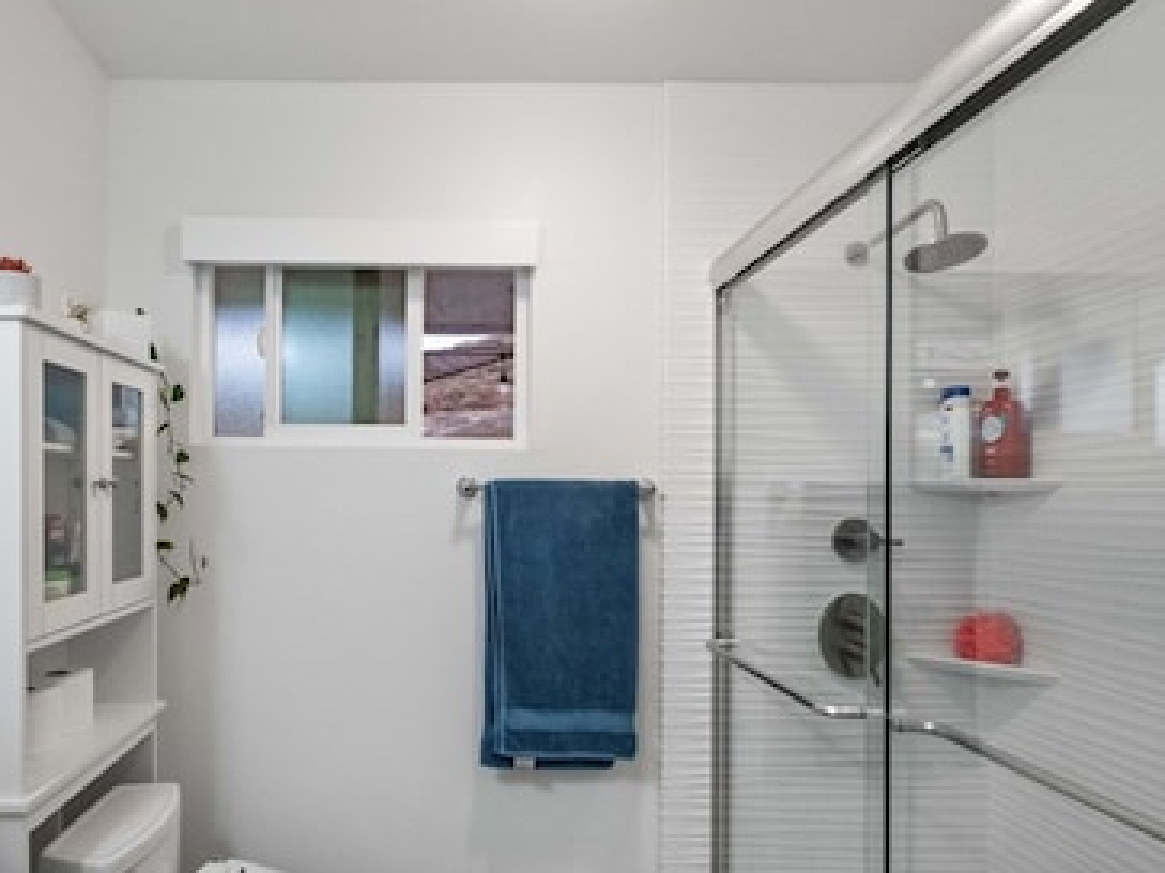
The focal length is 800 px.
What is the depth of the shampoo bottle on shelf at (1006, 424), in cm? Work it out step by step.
Endpoints: (1001, 369), (1001, 480)
Actual size ≈ 14.8 cm
Size in the image = 480 - 369 = 111 px
Distance = focal length * actual size / size in the image = 800 * 14.8 / 111 = 106.7 cm
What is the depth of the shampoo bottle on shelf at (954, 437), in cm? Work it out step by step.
Endpoints: (955, 384), (954, 479)
Actual size ≈ 13.6 cm
Size in the image = sqrt((955 - 954)^2 + (479 - 384)^2) = 95 px
Distance = focal length * actual size / size in the image = 800 * 13.6 / 95 = 114.5 cm
